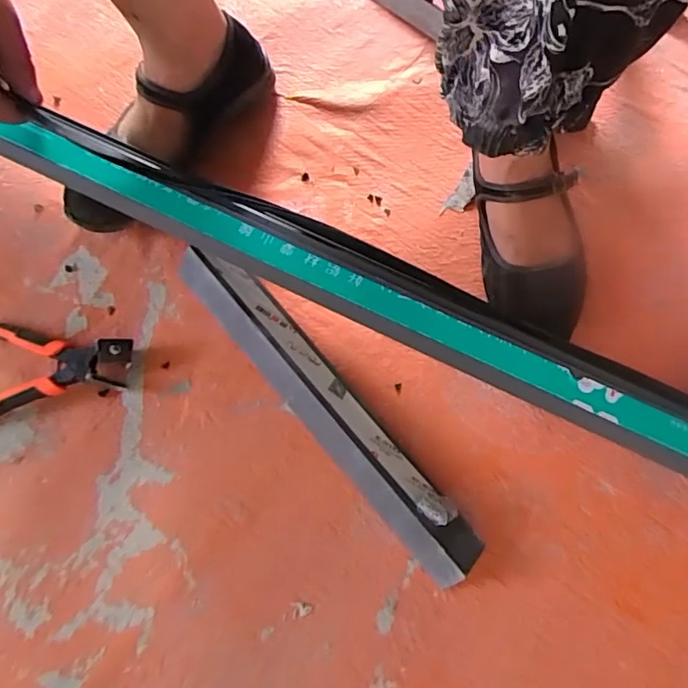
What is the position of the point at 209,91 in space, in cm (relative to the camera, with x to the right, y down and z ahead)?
(-12.3, -24.4, 49.9)

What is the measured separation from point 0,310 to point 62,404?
111 millimetres

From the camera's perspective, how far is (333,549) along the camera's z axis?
0.45 meters

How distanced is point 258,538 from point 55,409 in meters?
0.20

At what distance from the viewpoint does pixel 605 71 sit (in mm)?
251

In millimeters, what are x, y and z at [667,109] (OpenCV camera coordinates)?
(357, -258, 511)

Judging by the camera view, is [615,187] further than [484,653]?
Yes

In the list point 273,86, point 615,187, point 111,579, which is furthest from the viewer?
point 273,86

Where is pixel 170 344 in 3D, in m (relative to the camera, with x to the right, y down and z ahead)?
(-0.148, -0.004, 0.498)

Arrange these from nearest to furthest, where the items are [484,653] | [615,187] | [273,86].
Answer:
[484,653] → [615,187] → [273,86]

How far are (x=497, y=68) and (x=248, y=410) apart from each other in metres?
0.34

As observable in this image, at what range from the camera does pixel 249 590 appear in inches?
17.34

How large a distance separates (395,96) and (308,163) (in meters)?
0.12

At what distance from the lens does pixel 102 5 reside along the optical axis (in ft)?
2.00

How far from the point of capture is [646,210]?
49.2 cm

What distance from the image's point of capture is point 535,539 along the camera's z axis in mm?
428

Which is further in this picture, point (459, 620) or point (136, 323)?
point (136, 323)

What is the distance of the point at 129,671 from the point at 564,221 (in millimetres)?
494

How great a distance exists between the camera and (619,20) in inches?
7.88

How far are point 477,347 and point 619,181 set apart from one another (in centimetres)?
29.0

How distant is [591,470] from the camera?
434 millimetres

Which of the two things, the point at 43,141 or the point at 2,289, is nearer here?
the point at 43,141

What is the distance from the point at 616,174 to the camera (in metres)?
0.50
